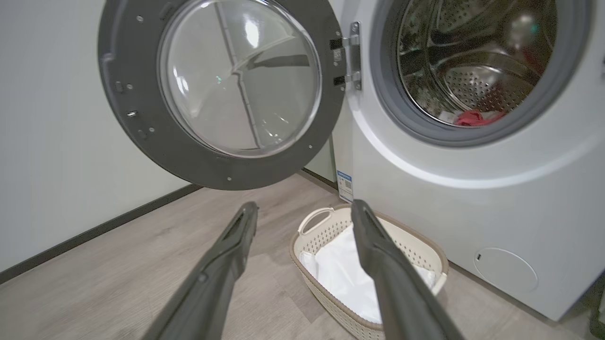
> In this picture, how far from the camera is the spot at pixel (266,65)? Answer in cm.
~44.6 centimetres.
> Depth reading at the spot at pixel (107,279)? Answer in cm.
~73.9 centimetres.
> Which one is farther, camera-wise: the spot at pixel (105,162) or the spot at pixel (510,287)?
The spot at pixel (105,162).
